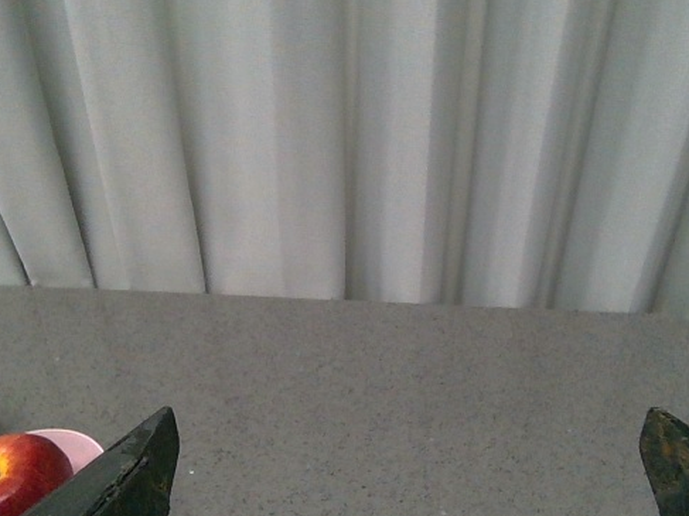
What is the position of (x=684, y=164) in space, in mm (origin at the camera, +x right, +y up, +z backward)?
(366, 100, -604)

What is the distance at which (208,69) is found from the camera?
0.588m

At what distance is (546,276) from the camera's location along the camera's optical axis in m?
0.708

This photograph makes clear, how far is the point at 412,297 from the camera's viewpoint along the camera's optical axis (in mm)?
704

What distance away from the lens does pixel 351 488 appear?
0.437m

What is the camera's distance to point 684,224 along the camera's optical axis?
662mm

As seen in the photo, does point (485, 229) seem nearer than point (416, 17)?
No

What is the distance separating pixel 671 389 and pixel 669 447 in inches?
21.12

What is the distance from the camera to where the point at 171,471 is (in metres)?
0.095

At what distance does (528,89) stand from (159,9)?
0.377m

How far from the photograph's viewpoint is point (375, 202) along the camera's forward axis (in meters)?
0.664

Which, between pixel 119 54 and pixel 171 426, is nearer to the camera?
pixel 171 426

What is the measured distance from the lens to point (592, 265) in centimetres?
68.7

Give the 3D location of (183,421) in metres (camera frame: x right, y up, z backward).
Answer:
(-0.147, -0.150, -0.506)

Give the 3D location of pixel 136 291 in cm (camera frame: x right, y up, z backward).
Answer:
(-26.1, -4.3, -71.0)

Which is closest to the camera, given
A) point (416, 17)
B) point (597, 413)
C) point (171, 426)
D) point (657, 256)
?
point (171, 426)

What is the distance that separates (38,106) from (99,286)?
0.228 m

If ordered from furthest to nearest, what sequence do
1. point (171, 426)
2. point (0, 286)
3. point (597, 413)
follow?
point (0, 286)
point (597, 413)
point (171, 426)

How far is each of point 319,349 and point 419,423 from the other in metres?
0.147

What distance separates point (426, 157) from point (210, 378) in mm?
325

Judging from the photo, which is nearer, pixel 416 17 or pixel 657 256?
pixel 416 17

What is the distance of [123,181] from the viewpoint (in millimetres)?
627

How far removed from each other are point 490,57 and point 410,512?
45.3cm
